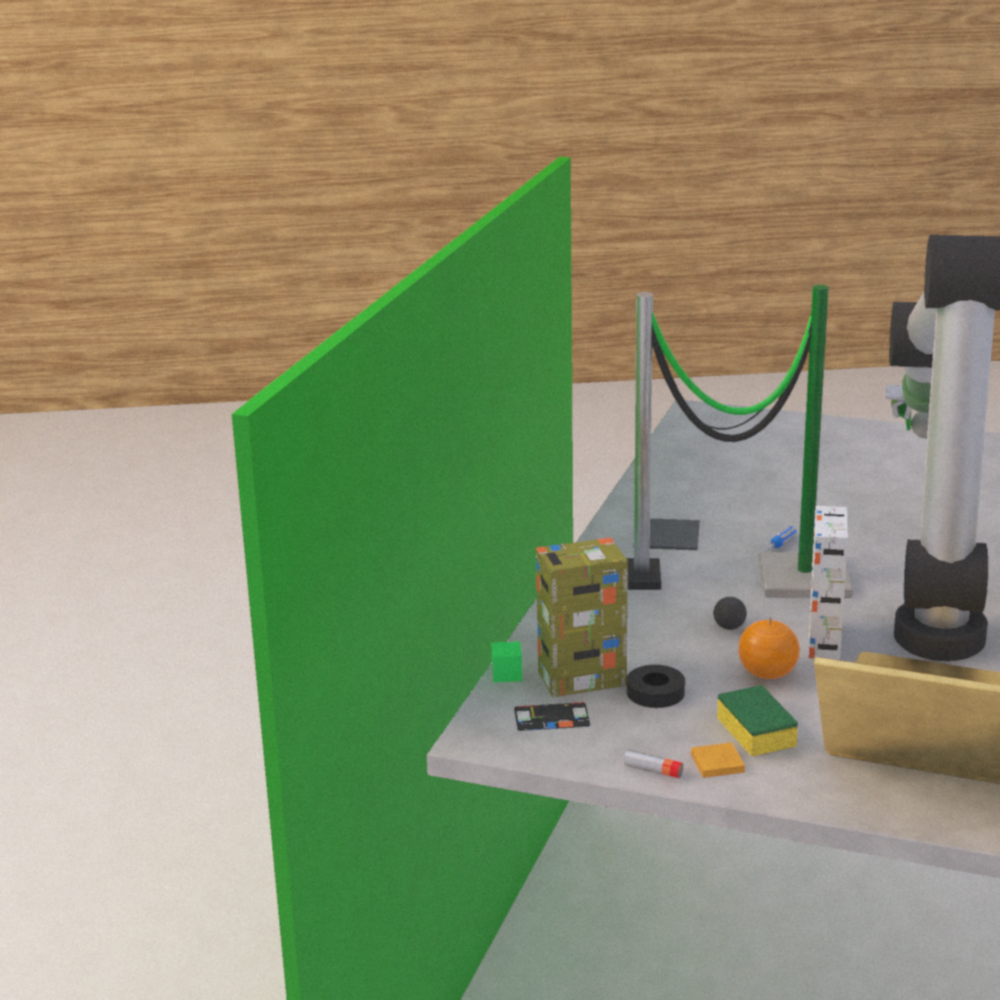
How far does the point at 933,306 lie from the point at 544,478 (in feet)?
3.313

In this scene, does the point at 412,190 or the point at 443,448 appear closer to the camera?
the point at 443,448

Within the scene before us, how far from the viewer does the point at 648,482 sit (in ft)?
7.646

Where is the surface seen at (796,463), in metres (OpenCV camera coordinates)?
(0.458, -0.056, 2.736)

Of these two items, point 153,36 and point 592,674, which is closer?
point 592,674

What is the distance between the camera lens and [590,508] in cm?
456.5

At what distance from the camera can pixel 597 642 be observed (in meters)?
2.109

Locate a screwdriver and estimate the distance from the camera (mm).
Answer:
(782, 538), 2468 mm

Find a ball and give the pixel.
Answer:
(730,613)

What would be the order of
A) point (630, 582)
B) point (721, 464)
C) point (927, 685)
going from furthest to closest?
point (721, 464)
point (630, 582)
point (927, 685)

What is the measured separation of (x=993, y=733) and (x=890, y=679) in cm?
13.5

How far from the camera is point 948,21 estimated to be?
5012mm

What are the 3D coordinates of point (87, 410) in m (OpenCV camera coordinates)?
(-1.226, -0.266, 5.266)

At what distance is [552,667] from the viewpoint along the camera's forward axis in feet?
6.914

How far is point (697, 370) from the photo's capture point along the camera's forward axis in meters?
5.391

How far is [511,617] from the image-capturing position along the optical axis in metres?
2.888

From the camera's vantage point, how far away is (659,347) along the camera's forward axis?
7.394 ft

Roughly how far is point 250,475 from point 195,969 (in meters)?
1.332

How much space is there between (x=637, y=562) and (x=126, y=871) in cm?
133.5
